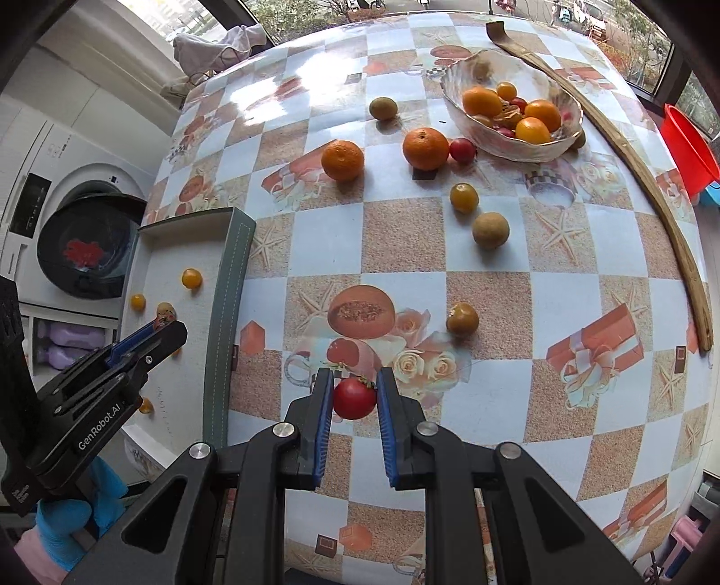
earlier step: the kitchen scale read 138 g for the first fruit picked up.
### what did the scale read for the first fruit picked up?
the scale read 138 g for the first fruit.

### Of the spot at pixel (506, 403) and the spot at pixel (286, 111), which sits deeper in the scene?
Looks like the spot at pixel (286, 111).

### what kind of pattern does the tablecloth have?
it has a checkered pattern of pale and sandy brown squares, decorated with starfish, roses and gift boxes.

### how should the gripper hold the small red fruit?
gently, so it doesn't get squashed

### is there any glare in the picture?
yes, bright light from the windows is glaring off the far left part of the table.

